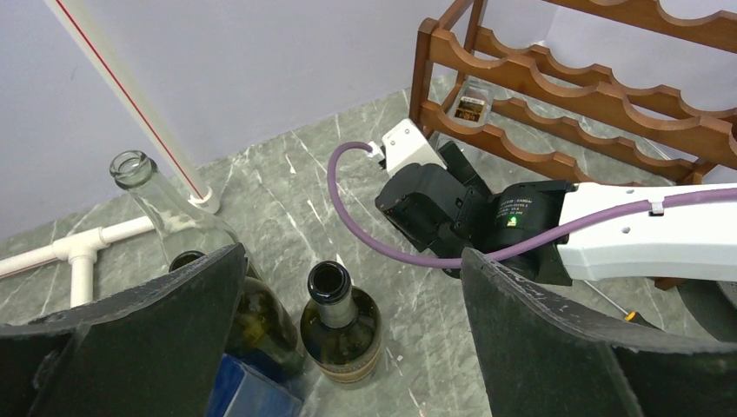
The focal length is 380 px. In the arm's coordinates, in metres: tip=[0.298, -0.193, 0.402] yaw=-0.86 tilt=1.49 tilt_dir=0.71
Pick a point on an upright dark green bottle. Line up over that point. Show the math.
Upright dark green bottle: at (341, 322)
Where the gripper would land: (361, 400)
Error right in the image ≈ -0.012 m
Error up in the image ≈ 0.022 m
Image right, in the arm's axes = (cos(yaw), sin(yaw)) = (cos(-0.86), sin(-0.86)) = (0.652, -0.758)
Image up, in the arm's axes = (-sin(yaw), cos(yaw)) = (0.758, 0.652)
Move = error right × image right + error up × image up = -0.012 × (0.652, -0.758) + 0.022 × (0.758, 0.652) = (0.009, 0.023) m
New position = tip + move = (0.298, -0.193) + (0.009, 0.023) = (0.307, -0.170) m
Distance to move = √(0.009² + 0.023²) = 0.025 m
Lined up already (within 0.02 m)? 0.025 ≥ 0.02, so no
